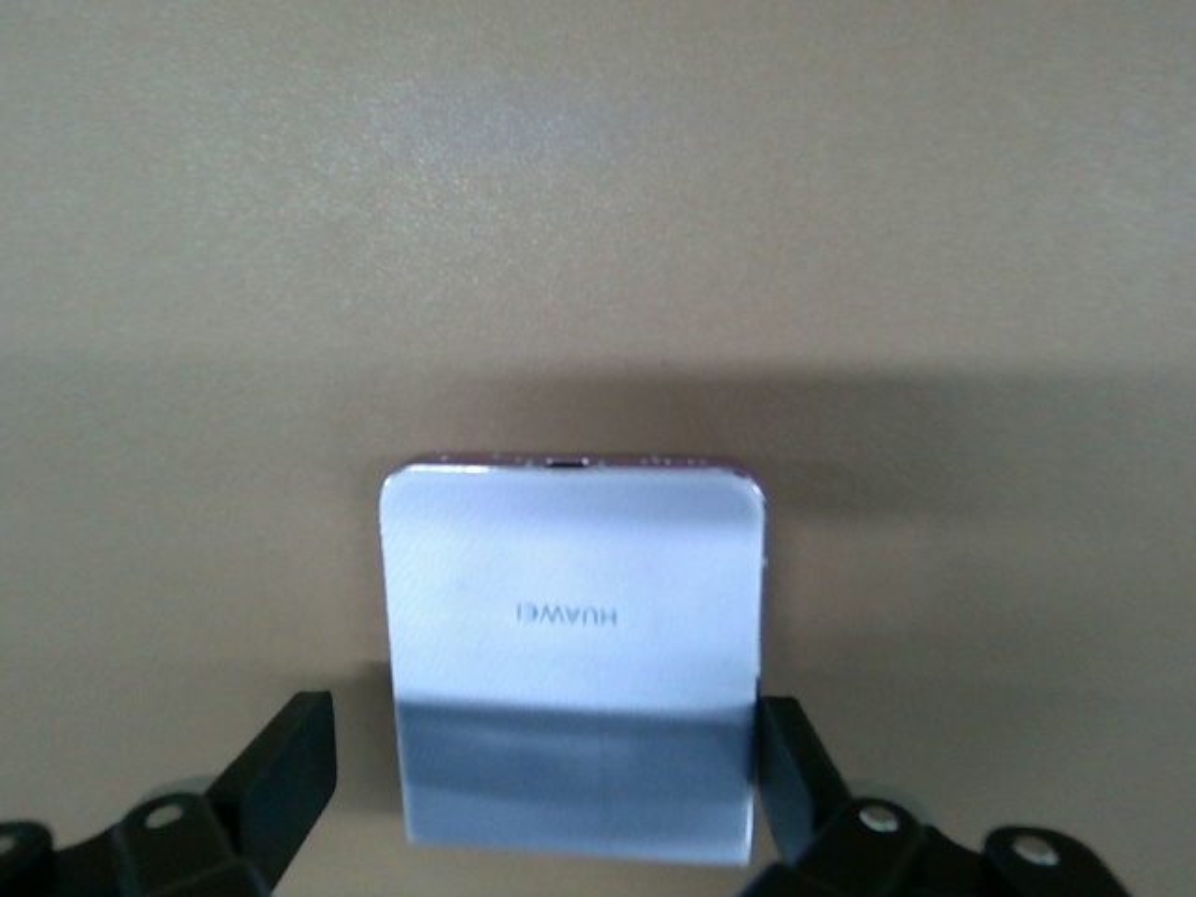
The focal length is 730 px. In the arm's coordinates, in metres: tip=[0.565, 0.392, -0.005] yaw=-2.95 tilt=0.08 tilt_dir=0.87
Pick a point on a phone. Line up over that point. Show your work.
Phone: at (572, 658)
Going straight down, the gripper lands at: (555, 714)
Offset right in the picture ≈ 0.006 m
Offset up in the picture ≈ 0.023 m
Picture right, in the arm's axes = (cos(yaw), sin(yaw)) = (cos(-2.95), sin(-2.95)) = (-0.982, -0.190)
Picture up, in the arm's axes = (-sin(yaw), cos(yaw)) = (0.190, -0.982)
Move = offset right * picture right + offset up * picture up = 0.006 * (-0.982, -0.190) + 0.023 * (0.190, -0.982) = (-0.002, -0.024) m
New position = tip + move = (0.565, 0.392) + (-0.002, -0.024) = (0.563, 0.368) m
Length of the move = sqrt((-0.002)^2 + (-0.024)^2) = 0.024 m
Lined up to begin with (within 0.02 m)? 0.024 >= 0.02, so no
